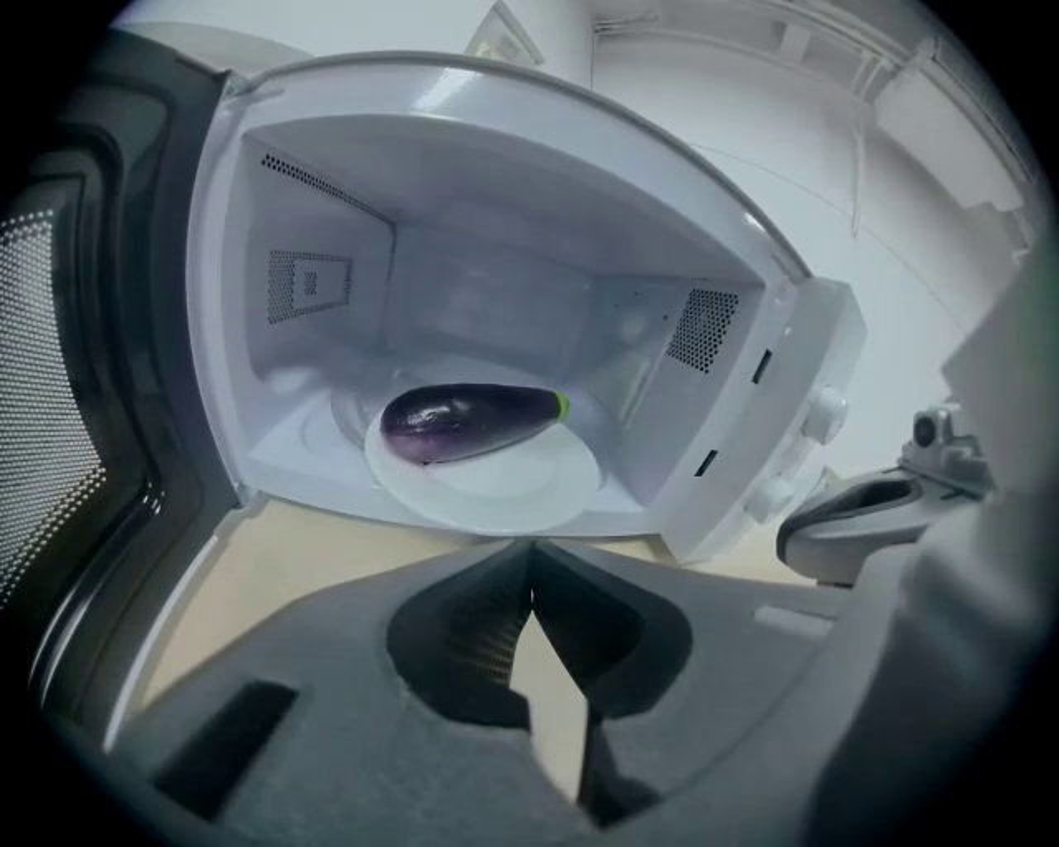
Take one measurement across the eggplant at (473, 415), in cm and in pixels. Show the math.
Real size ≈ 4.5 cm
Opposite edges: (469, 383), (479, 455)
Apparent size = √((479 − 469)² + (455 − 383)²) = 73 px
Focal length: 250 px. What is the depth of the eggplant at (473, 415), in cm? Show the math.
Distance from the camera = focal length × real size ÷ apparent size = 250 × 4.5 ÷ 73 = 15.4 cm
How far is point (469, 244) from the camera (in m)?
0.281
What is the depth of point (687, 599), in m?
0.049
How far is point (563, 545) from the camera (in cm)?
9.7
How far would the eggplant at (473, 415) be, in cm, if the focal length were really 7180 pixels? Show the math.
Distance from the camera = focal length × real size ÷ apparent size = 7180 × 4.5 ÷ 73 = 442.6 cm
